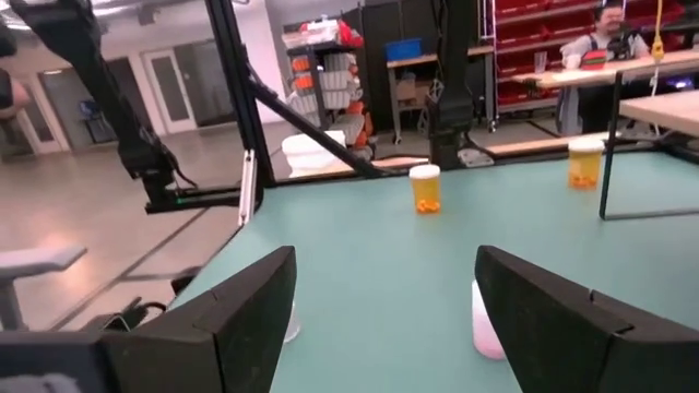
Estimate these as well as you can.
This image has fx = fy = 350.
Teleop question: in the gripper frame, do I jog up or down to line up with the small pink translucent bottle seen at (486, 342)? down
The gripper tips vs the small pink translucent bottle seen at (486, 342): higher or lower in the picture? higher
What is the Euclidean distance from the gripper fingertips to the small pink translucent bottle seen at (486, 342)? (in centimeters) 21.2
